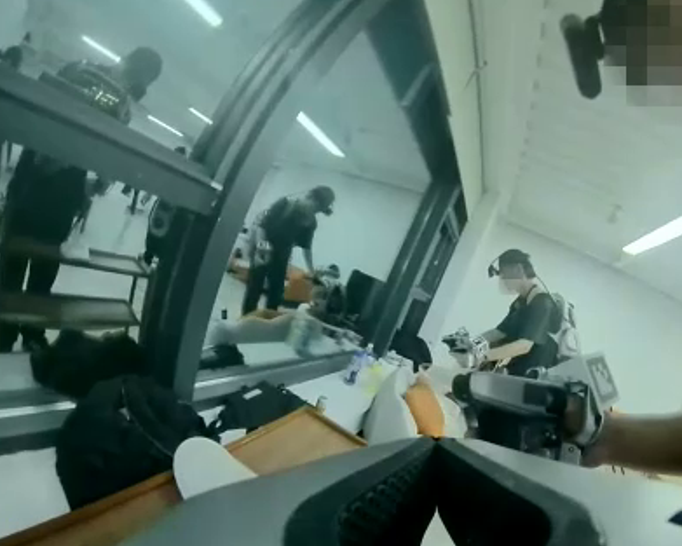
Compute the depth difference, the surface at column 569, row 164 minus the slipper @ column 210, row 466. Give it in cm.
The surface at column 569, row 164 is farther by 158 centimeters.

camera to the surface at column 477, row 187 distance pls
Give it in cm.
Roughly 260 centimeters from the viewpoint.

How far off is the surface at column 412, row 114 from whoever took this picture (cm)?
Looks like 158 centimeters.

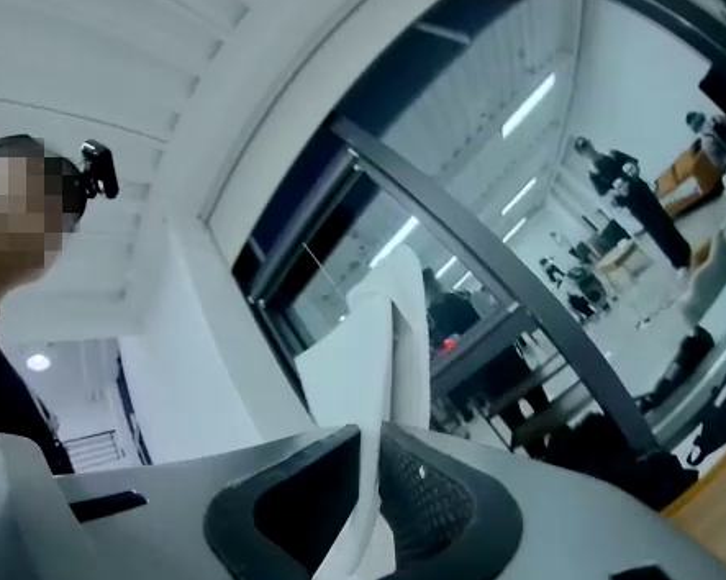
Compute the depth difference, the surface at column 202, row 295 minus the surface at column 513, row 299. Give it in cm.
The surface at column 202, row 295 is farther by 40 centimeters.

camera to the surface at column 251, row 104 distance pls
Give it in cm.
Roughly 108 centimeters from the viewpoint.

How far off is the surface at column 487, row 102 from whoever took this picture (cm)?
Looks like 249 centimeters.

